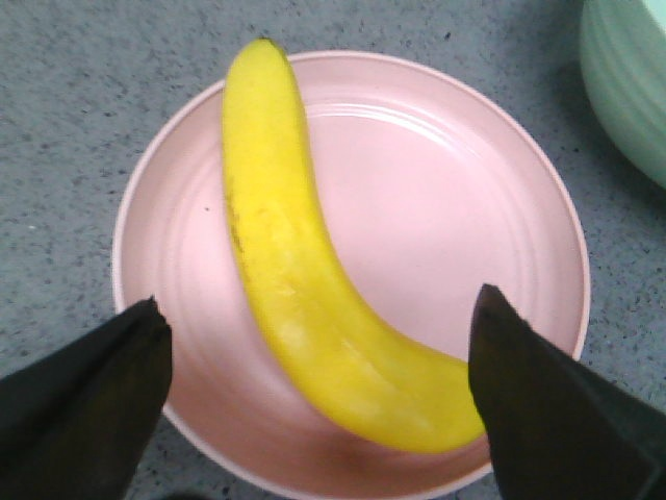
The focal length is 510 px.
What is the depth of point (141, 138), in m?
0.246
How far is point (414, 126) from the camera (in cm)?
25.7
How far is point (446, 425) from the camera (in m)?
0.172
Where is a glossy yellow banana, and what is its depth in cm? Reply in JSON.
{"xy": [399, 393], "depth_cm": 17.4}
